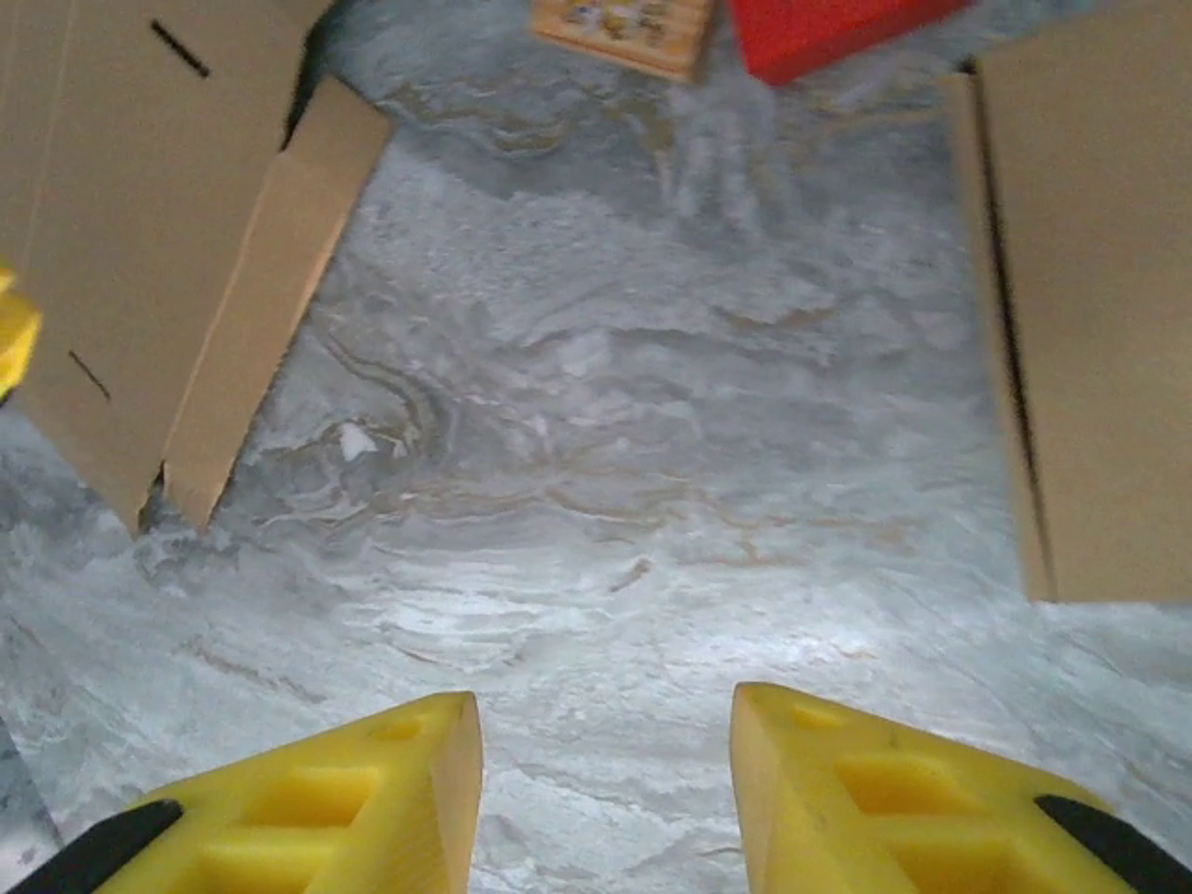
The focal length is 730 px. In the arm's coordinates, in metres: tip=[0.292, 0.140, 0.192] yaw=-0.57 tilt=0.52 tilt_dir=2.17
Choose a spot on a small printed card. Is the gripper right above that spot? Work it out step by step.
Small printed card: pixel (624, 28)
Where the gripper would land: (846, 434)
Error right in the picture ≈ -0.071 m
Error up in the picture ≈ 0.130 m
Picture right, in the arm's axes = (cos(yaw), sin(yaw)) = (cos(-0.57), sin(-0.57)) = (0.842, -0.540)
Picture up, in the arm's axes = (-sin(yaw), cos(yaw)) = (0.540, 0.842)
Move = error right * picture right + error up * picture up = -0.071 * (0.842, -0.540) + 0.130 * (0.540, 0.842) = (0.010, 0.148) m
Goal = tip + move = (0.292, 0.140) + (0.010, 0.148) = (0.302, 0.288) m
Length of the move = sqrt(0.010^2 + 0.148^2) = 0.148 m
Lined up (within 0.02 m)? 0.148 >= 0.02, so no
